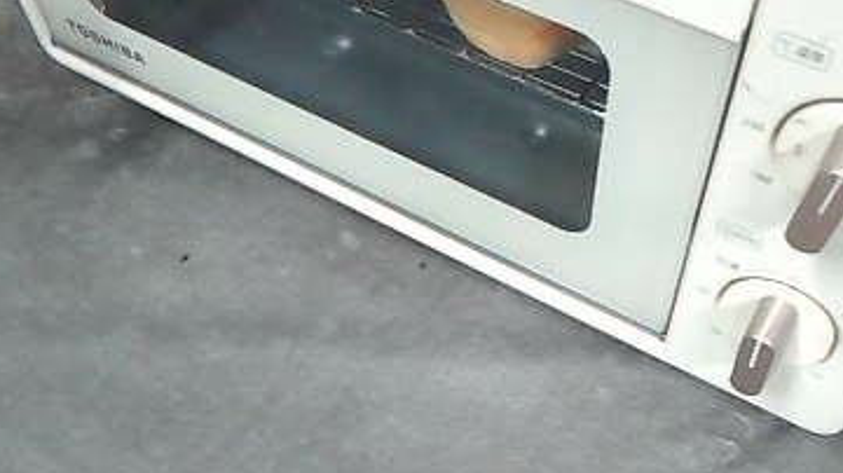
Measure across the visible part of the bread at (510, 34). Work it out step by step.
True span ≈ 4.0 cm
Endpoints: (446, 8), (558, 55)
Span in the image = √((558 - 446)² + (55 - 8)²) = 121 px
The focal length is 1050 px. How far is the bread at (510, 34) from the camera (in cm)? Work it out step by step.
Depth = focal length · true span / span in the image = 1050 · 4.0 / 121 = 34.7 cm
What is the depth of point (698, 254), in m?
0.321
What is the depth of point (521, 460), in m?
0.390
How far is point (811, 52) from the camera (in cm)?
24.3
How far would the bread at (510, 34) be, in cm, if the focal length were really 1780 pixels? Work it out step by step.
Depth = focal length · true span / span in the image = 1780 · 4.0 / 121 = 58.8 cm
